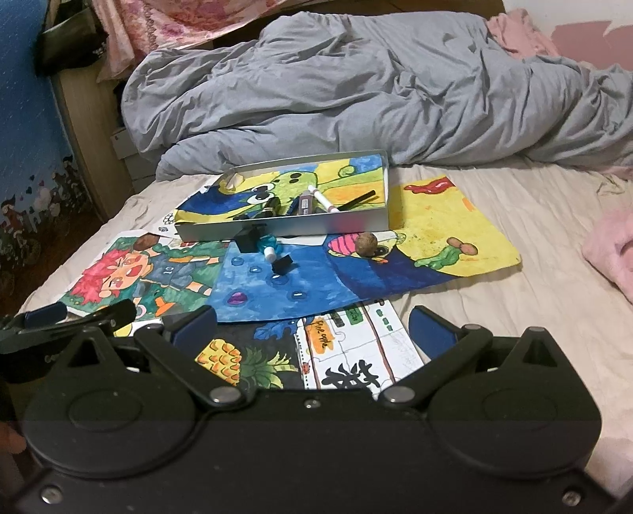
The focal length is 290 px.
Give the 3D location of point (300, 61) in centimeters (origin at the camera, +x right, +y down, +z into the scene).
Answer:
(-3.7, -44.6, 63.4)

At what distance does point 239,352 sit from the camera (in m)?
0.26

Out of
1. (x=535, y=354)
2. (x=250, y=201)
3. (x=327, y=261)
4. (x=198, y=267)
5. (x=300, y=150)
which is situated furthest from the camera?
(x=300, y=150)

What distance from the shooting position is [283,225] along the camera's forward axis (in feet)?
1.33

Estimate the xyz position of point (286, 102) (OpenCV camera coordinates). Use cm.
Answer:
(-6.7, -31.5, 61.7)

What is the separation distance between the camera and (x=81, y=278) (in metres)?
0.41

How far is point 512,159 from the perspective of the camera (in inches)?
19.42

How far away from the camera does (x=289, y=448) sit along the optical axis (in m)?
0.04

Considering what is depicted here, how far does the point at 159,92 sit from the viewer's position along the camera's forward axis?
2.510 feet

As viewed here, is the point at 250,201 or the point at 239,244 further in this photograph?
the point at 250,201

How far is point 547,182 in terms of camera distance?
404 mm

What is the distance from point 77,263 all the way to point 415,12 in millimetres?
1263

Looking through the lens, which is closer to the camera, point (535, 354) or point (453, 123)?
point (535, 354)

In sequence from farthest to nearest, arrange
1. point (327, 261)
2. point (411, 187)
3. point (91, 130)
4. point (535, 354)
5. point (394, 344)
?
1. point (91, 130)
2. point (411, 187)
3. point (327, 261)
4. point (394, 344)
5. point (535, 354)

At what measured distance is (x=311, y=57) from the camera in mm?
631

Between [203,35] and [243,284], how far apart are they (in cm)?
122.2

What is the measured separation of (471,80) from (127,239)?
2.495 ft

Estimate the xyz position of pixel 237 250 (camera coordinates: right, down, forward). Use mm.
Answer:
(-115, 14, 421)

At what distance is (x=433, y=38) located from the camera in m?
0.59

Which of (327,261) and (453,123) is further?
(453,123)

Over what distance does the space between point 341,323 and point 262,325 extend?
0.08 m

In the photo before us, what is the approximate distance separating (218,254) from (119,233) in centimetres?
32.4

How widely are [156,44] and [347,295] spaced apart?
1.36 m
